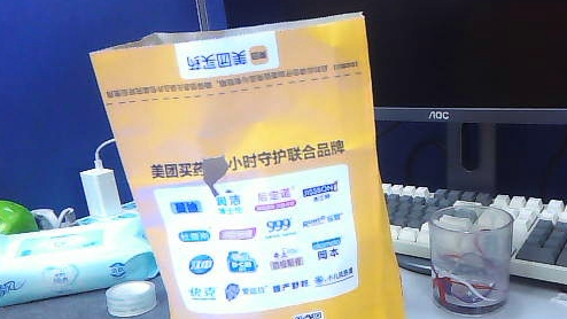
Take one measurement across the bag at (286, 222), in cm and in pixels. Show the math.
Physical span ≈ 14.8 cm
Endpoints: (150, 241), (384, 209)
Span in pixels = √((384 - 150)² + (241 - 209)²) = 236 px
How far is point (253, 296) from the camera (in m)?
0.331
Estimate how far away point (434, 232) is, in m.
0.514
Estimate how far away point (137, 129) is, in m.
0.294
